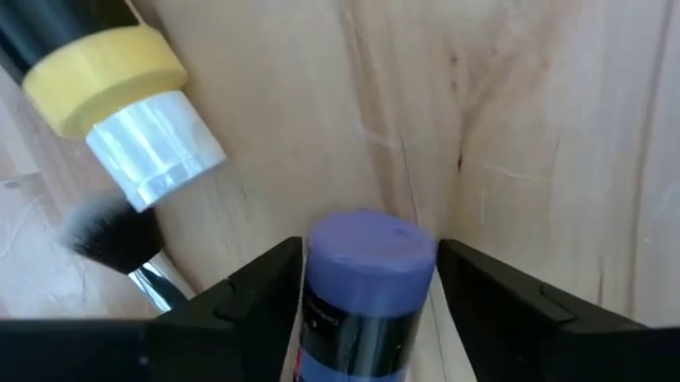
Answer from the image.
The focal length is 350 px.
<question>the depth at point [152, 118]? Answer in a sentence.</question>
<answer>It's roughly 8 centimeters from the lens.</answer>
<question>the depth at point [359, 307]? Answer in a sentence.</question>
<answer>It's roughly 8 centimeters from the lens.</answer>
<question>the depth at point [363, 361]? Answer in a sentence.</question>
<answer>It's roughly 9 centimeters from the lens.</answer>
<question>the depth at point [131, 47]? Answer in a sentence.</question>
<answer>It's roughly 8 centimeters from the lens.</answer>
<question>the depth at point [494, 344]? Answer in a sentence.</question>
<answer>It's roughly 7 centimeters from the lens.</answer>
